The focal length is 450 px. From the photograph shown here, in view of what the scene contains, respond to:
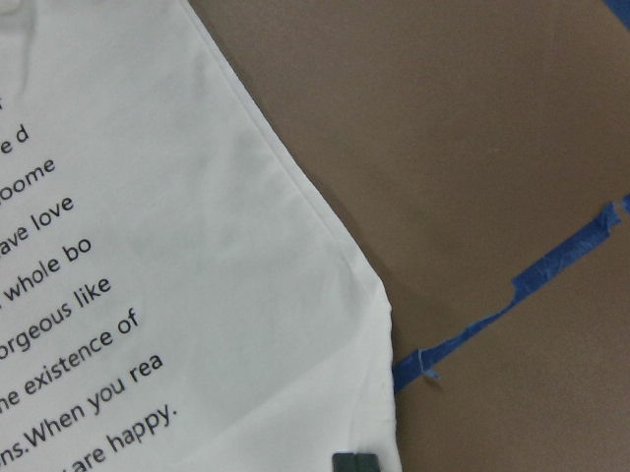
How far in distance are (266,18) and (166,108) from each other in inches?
2.63

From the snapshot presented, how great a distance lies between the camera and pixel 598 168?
20.3 centimetres

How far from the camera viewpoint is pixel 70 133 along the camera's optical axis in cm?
22.9

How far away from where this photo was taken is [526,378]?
0.20 m

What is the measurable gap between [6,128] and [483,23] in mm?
244

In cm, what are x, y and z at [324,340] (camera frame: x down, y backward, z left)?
(4.8, -20.5, -0.4)

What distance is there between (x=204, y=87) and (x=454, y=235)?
139mm

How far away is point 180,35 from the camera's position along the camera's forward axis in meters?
0.23

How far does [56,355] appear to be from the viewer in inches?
8.57

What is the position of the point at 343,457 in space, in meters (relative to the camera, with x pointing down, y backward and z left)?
(0.087, -0.177, -0.010)

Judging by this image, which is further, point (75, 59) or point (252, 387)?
point (75, 59)

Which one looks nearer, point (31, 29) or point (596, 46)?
point (596, 46)

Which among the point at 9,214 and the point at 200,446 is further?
the point at 9,214

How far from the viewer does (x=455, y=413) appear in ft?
0.65

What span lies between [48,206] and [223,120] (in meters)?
0.10

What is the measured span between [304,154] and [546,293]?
126 millimetres

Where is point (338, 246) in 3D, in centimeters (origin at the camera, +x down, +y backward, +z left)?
(0.5, -20.9, -1.0)

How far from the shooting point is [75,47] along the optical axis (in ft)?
0.77

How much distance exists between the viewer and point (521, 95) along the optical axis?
0.688 feet

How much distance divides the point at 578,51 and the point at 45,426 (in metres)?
0.30

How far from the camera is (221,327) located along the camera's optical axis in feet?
0.69
